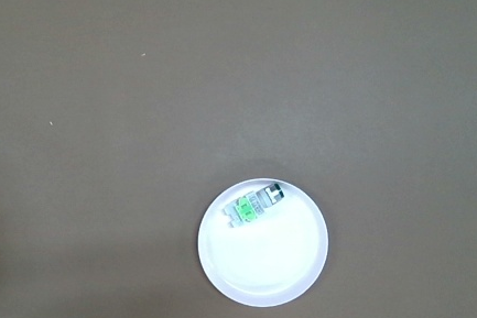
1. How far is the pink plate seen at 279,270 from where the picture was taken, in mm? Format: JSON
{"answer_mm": 620}
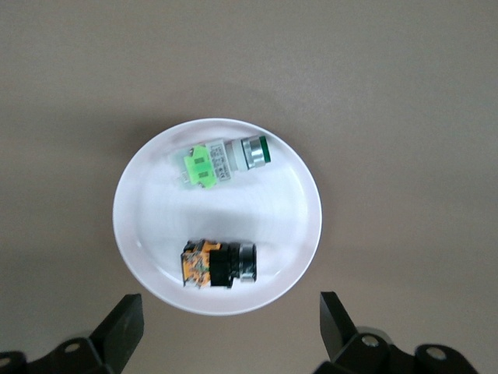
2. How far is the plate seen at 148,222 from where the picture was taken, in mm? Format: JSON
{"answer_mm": 282}
